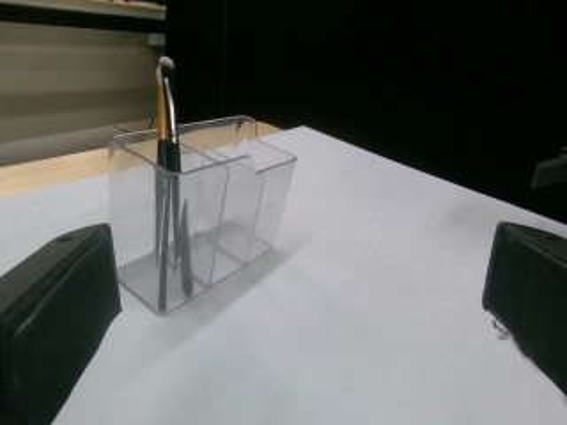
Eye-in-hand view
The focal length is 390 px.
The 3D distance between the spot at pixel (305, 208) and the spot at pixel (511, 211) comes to 30.3cm.
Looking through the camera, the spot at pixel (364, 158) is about 60.9cm away.
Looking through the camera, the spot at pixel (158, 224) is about 21.3cm away.
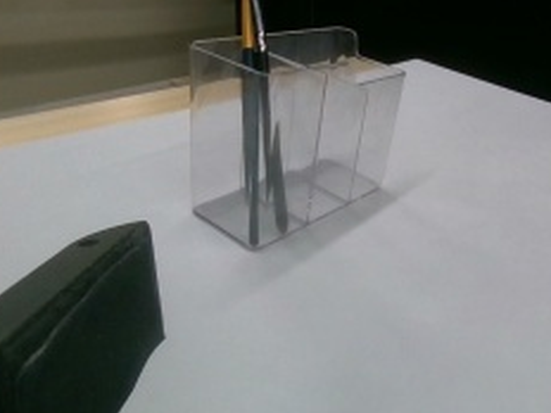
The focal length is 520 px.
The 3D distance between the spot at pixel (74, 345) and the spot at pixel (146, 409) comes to 14.5cm.
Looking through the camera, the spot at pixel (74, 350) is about 7.0cm away.
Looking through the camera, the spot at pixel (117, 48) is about 168.2cm away.
